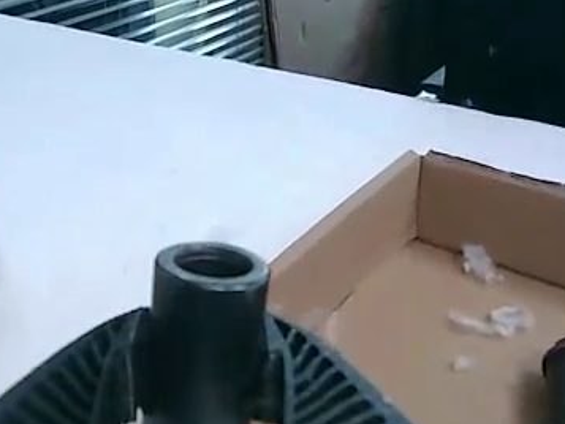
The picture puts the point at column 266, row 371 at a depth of 12.4 cm.
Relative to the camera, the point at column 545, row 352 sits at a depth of 27.9 cm.
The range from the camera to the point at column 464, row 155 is 42.6 cm.
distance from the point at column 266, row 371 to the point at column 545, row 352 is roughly 18.6 cm
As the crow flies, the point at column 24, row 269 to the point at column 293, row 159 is 17.2 cm.
